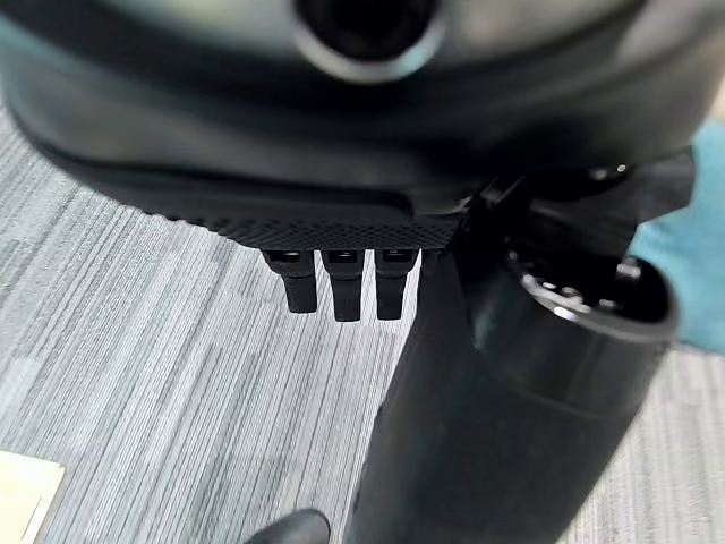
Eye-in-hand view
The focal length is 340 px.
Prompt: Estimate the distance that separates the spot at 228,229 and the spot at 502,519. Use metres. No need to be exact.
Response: About 0.09 m.

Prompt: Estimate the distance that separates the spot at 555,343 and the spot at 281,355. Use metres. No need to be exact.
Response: About 0.58 m.

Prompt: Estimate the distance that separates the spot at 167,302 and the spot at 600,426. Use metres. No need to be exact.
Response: About 0.66 m.

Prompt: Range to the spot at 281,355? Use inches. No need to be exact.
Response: About 23 in.

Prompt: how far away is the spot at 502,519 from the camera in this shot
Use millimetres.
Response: About 71 mm.

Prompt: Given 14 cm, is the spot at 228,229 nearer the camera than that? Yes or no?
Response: Yes.

